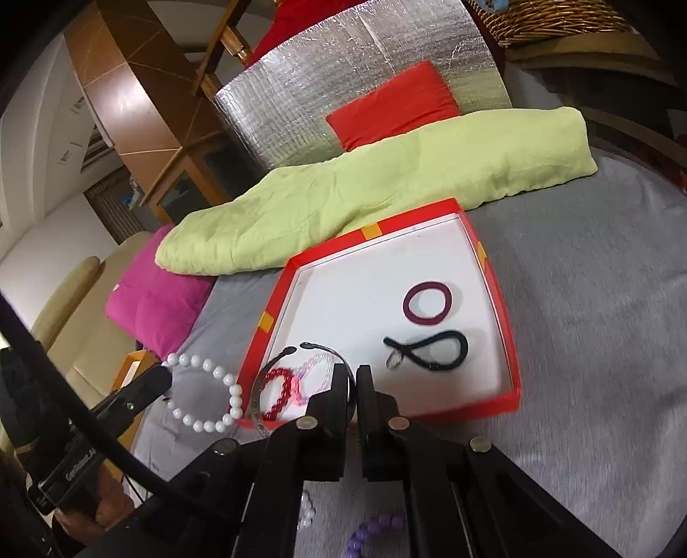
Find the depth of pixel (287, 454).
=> 6.6 cm
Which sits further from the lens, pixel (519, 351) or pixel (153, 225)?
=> pixel (153, 225)
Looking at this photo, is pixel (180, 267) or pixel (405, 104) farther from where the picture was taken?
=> pixel (405, 104)
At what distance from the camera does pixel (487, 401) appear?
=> 13.1 cm
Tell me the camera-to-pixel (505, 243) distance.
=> 25.1 cm
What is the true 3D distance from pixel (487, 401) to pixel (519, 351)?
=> 6.4 cm
